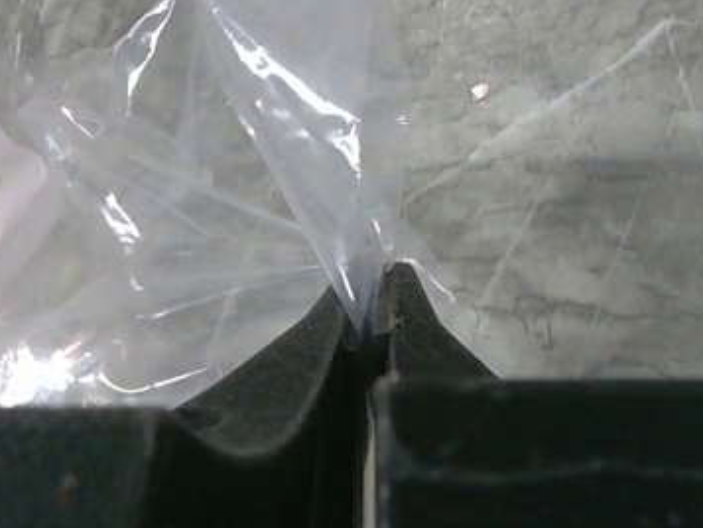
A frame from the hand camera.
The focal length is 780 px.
Operator: Check whether the distance from the camera to point (676,2) is below 20 centimetres.
Robot: Yep.
Operator: How far into the scene is point (201,83), counting from the camera?
Robot: About 23.8 centimetres.
Operator: depth from camera for point (182,316)
Robot: About 23.8 centimetres.
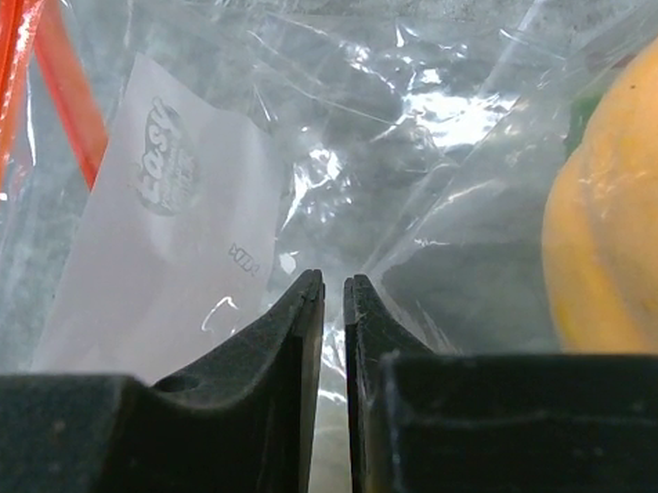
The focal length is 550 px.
Operator: Check whether the distance from the camera to point (427,301) is below 31 centimetres.
Robot: Yep.
Operator: How far into the scene is point (26,290), counting from the camera?
Robot: About 32.6 centimetres.
Operator: depth from camera for point (25,321)
Robot: About 33.0 centimetres.
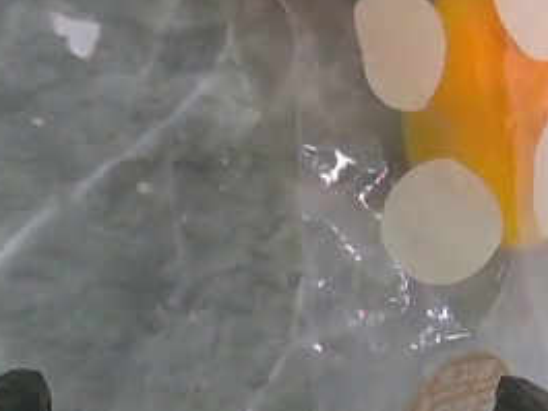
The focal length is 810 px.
Operator: Check whether the distance from the camera to point (294,403) is below 10 centimetres.
Robot: Nope.
Operator: How far into the scene is point (259,222), counting from the camera?
Robot: About 23.0 centimetres.
Operator: depth from camera for point (414,180)
Robot: About 19.8 centimetres.
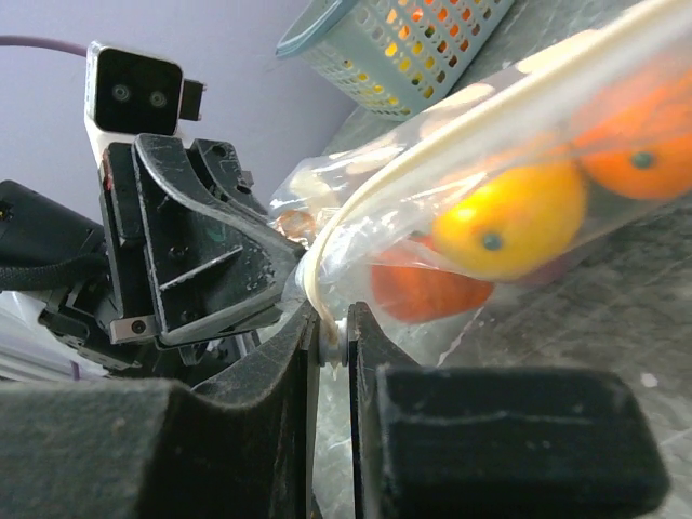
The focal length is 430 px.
Operator: Check whether the distance from the camera to point (262,23) is below 40 centimetres.
Robot: Nope.
Operator: How far into the scene is point (378,401), counting from the camera?
Robot: About 4.0 centimetres.
Operator: depth from camera for point (513,45)
Robot: About 46.4 centimetres.
